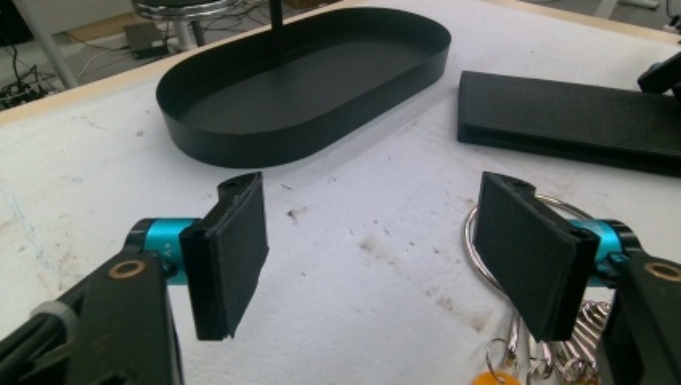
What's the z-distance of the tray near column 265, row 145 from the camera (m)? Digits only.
0.234
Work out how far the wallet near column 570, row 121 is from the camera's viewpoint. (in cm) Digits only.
26.0
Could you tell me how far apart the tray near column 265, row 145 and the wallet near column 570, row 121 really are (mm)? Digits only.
226
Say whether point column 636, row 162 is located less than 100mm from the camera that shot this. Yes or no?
No
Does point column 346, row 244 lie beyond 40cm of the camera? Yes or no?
No
